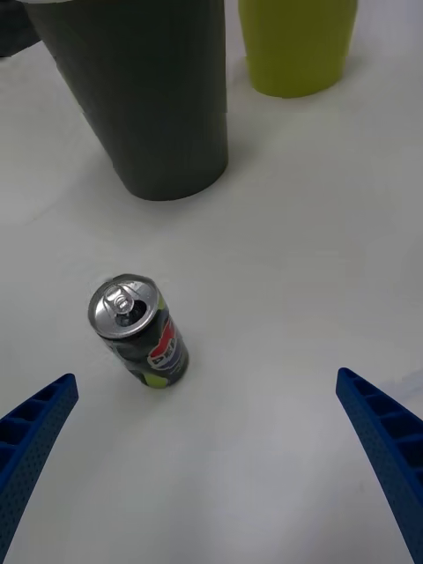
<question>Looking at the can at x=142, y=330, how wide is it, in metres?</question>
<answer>Maybe 0.049 m.</answer>
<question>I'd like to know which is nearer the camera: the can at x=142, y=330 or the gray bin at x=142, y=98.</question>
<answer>The can, it seems.</answer>
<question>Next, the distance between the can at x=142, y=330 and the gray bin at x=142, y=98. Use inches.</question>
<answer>I'd say 9.5 in.</answer>
